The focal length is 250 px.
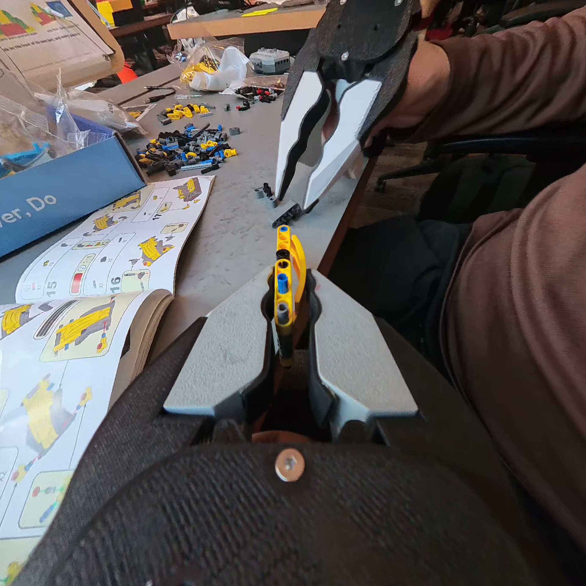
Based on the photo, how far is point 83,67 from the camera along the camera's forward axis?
1.500 ft

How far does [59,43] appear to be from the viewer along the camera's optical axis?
44.3 cm

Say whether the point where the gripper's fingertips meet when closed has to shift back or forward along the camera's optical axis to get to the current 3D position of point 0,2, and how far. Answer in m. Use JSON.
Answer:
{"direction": "forward", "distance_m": 0.241}

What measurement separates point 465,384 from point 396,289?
0.109 metres

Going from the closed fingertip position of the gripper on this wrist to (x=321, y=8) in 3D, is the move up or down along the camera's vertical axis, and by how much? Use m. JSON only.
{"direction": "up", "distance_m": 0.693}

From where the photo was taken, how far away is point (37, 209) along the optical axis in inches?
9.12

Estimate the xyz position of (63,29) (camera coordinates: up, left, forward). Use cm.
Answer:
(48.5, 42.2, 45.2)

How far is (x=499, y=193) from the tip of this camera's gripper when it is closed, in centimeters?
85.8

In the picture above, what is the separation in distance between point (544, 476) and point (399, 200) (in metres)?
1.399

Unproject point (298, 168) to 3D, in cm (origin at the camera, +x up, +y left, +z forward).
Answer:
(14.4, -0.7, 28.6)

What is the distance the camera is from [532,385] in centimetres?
16.5

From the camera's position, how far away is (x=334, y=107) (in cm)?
22.5

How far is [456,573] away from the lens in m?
0.038

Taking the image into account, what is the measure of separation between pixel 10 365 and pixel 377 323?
7.50 inches

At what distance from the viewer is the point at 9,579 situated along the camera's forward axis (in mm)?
92

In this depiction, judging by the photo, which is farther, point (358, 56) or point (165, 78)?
point (165, 78)

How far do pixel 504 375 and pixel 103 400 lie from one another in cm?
25.7

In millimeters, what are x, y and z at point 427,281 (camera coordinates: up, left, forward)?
(13, -143, 263)

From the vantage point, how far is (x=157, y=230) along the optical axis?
0.225 metres

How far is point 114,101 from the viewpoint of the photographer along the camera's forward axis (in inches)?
22.47

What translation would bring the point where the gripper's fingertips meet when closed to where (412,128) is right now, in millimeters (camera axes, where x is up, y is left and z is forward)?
(174, -137, 129)

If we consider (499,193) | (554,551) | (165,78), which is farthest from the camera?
(499,193)

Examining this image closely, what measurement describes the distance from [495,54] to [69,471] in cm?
46.2

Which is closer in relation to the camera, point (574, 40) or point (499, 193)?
point (574, 40)

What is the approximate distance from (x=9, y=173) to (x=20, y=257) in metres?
0.076

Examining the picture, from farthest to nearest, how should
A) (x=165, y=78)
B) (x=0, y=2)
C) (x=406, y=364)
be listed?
(x=165, y=78), (x=0, y=2), (x=406, y=364)

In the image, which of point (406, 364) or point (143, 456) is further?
point (406, 364)
